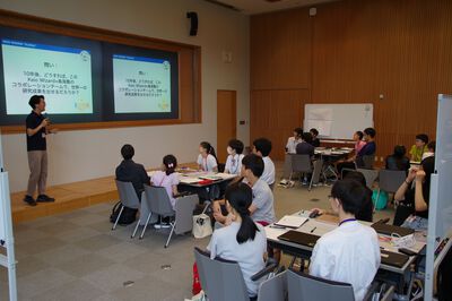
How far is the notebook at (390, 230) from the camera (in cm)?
318.4
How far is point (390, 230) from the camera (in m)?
3.171
